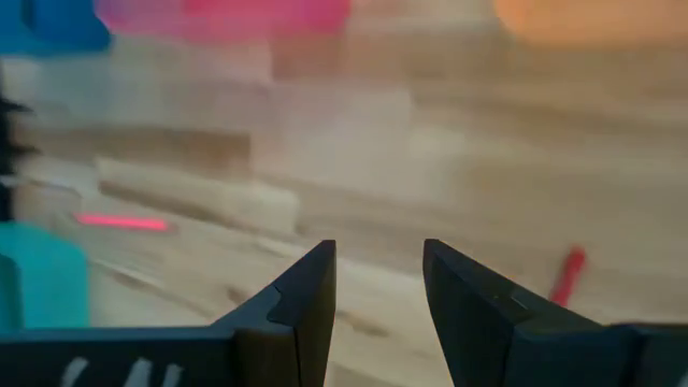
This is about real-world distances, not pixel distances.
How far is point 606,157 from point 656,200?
0.104ft

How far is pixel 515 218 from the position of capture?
0.21m

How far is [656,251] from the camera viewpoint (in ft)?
0.60

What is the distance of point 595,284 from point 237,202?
270mm

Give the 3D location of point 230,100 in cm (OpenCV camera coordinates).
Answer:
(-10.3, -8.1, 30.1)

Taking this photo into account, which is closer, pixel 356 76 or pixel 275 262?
pixel 356 76

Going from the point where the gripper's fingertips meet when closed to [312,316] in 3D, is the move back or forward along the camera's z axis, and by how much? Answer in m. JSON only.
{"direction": "back", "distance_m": 0.041}

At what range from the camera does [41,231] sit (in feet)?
1.58

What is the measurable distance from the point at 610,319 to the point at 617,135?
0.10 metres

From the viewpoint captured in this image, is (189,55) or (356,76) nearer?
(356,76)

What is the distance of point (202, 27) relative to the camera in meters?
0.30

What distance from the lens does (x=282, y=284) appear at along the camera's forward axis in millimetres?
75

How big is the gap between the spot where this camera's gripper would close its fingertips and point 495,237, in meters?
0.14

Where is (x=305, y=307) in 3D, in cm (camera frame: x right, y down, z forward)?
(-0.8, 2.1, 6.4)

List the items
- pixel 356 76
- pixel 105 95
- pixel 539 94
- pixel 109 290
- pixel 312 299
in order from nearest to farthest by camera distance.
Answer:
pixel 312 299 < pixel 539 94 < pixel 356 76 < pixel 105 95 < pixel 109 290

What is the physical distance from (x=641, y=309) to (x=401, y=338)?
144mm

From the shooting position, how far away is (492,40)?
8.06 inches

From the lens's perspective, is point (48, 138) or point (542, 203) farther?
point (48, 138)

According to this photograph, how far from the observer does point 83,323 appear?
449 mm

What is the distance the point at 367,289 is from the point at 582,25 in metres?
0.21

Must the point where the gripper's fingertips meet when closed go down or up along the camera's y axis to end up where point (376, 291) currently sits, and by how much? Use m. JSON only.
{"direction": "down", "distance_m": 0.054}

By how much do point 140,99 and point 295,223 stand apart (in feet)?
0.72

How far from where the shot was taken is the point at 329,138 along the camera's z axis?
262mm

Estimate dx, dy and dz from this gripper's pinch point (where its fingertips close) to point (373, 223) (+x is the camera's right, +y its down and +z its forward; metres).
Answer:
(0.007, 0.003, 0.145)

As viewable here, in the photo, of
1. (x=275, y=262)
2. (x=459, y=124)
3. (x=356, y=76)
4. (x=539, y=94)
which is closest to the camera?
(x=539, y=94)

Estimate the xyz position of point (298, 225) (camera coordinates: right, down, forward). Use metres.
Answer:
(-0.042, 0.025, 0.284)

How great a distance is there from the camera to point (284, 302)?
0.217ft
